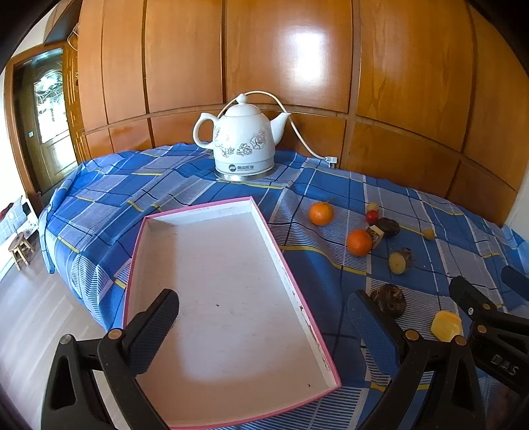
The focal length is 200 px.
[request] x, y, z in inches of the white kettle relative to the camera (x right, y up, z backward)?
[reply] (-1.4, 7.5, -15.3)
